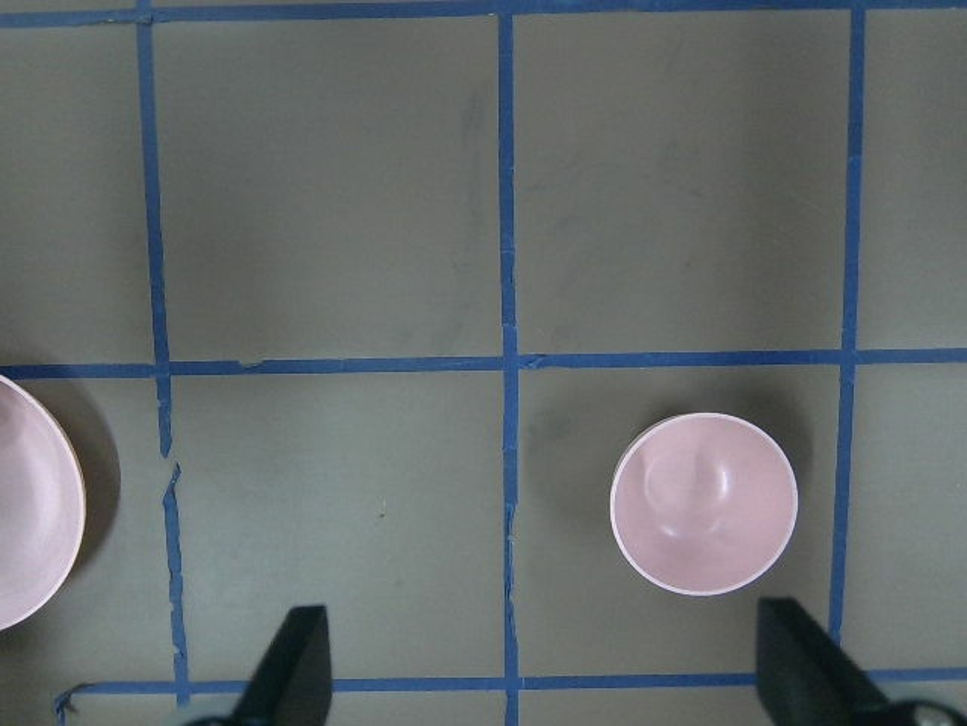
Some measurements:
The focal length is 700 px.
Grasp planning: width of the bowl located at <703, 487>? -> Looks like 4.7 inches.
Estimate the distance from the camera to the bowl located at <703, 487>. -> Its depth is about 19.5 inches.
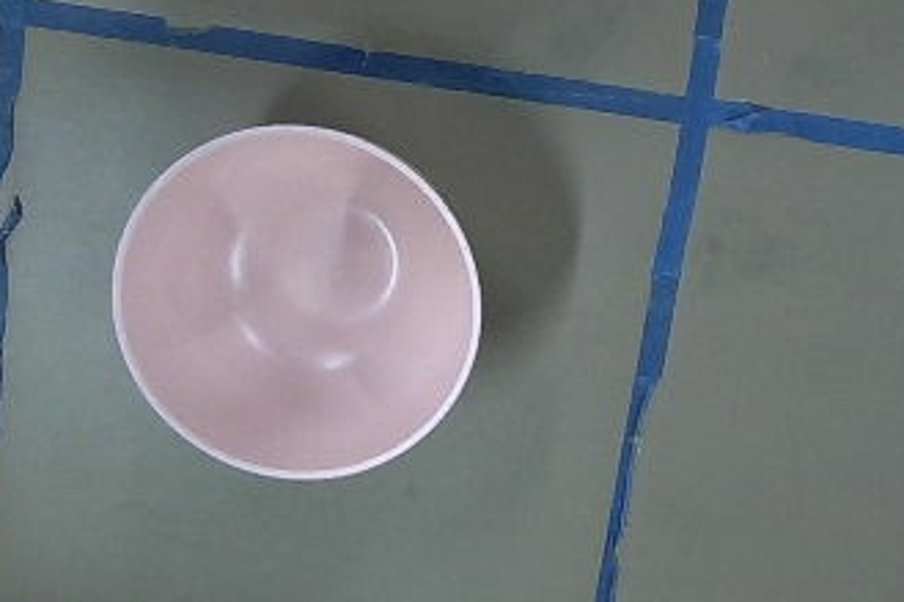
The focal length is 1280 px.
Estimate the distance from the camera to the bowl located at <298, 306>. -> Its depth is about 18.4 inches.
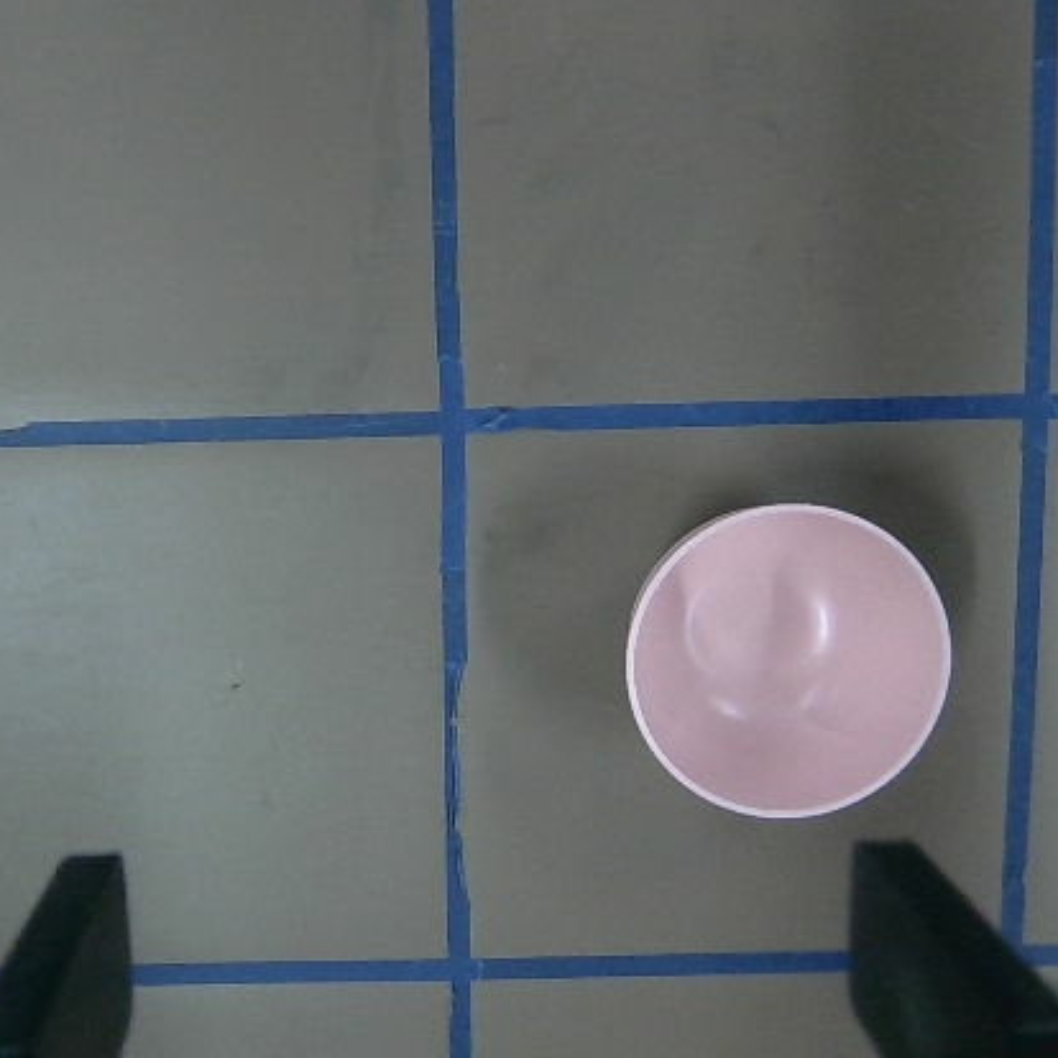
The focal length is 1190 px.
Estimate the distance from the camera to the bowl located at <788, 637>. -> Its depth is about 19.1 inches.
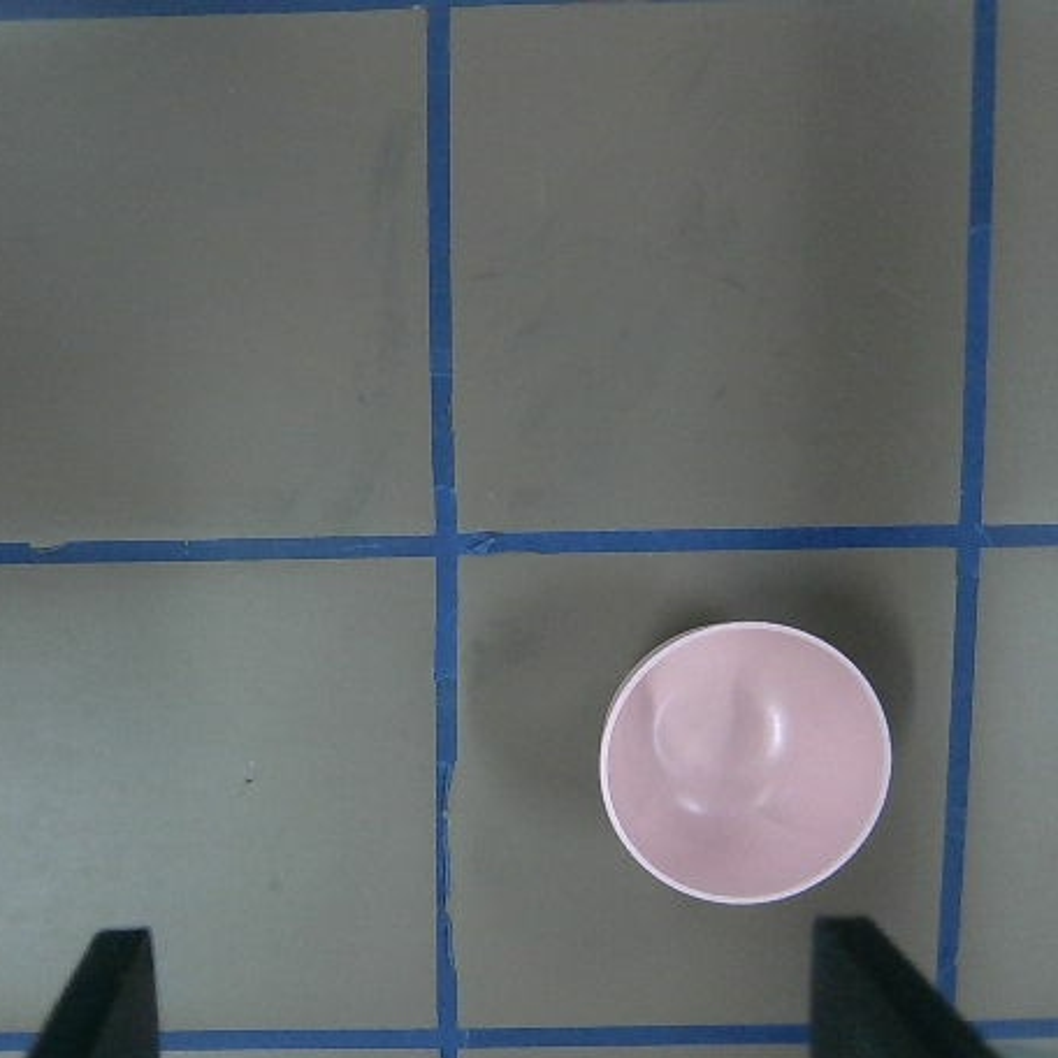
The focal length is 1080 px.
Estimate the distance from the camera to the bowl located at <745, 764>. -> Its depth is about 19.4 inches.
